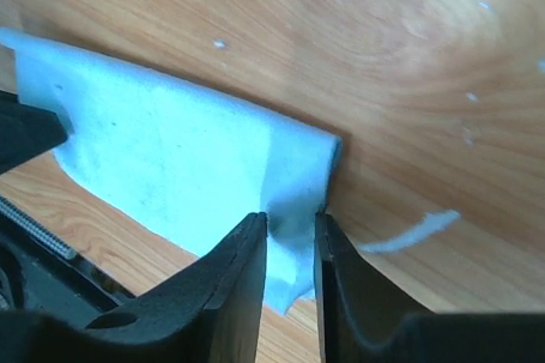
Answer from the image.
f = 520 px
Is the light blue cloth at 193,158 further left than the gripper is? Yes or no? Yes
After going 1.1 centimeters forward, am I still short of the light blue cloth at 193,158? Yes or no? Yes
